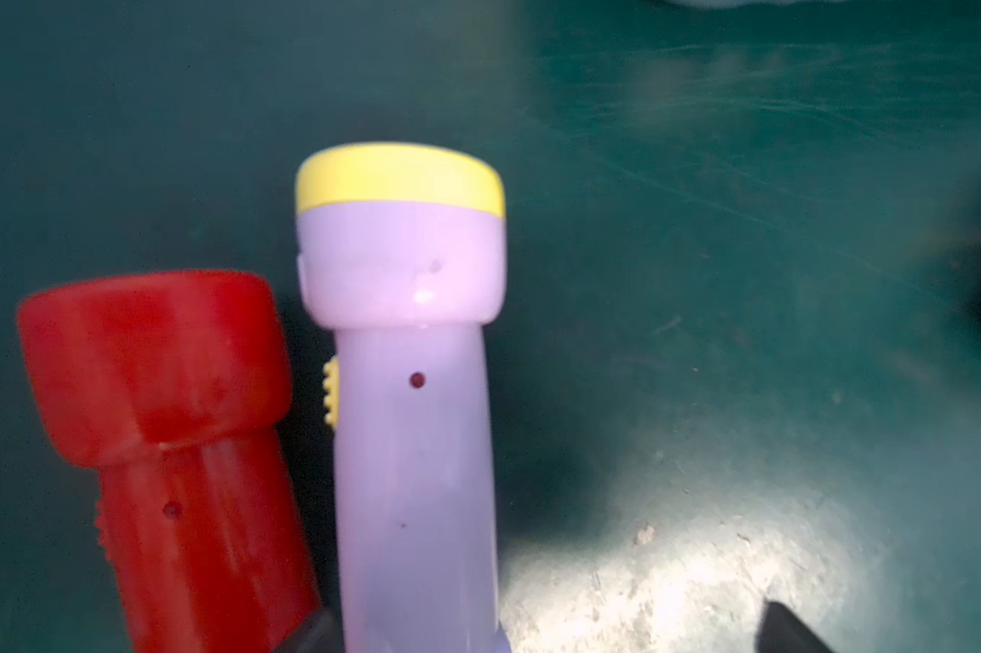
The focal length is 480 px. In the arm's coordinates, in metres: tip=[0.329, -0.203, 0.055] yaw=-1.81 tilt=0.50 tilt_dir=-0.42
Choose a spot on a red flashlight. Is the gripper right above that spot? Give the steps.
Red flashlight: at (158, 365)
Where the gripper would land: (532, 516)
Error right in the picture ~ -0.075 m
Error up in the picture ~ 0.043 m
Picture right, in the arm's axes = (cos(yaw), sin(yaw)) = (cos(-1.81), sin(-1.81)) = (-0.237, -0.972)
Picture up, in the arm's axes = (-sin(yaw), cos(yaw)) = (0.972, -0.237)
Move = error right * picture right + error up * picture up = -0.075 * (-0.237, -0.972) + 0.043 * (0.972, -0.237) = (0.060, 0.063) m
Goal = tip + move = (0.329, -0.203) + (0.060, 0.063) = (0.389, -0.140) m
Length of the move = sqrt(0.060**2 + 0.063**2) = 0.087 m
Lined up (within 0.02 m)? 0.087 >= 0.02, so no
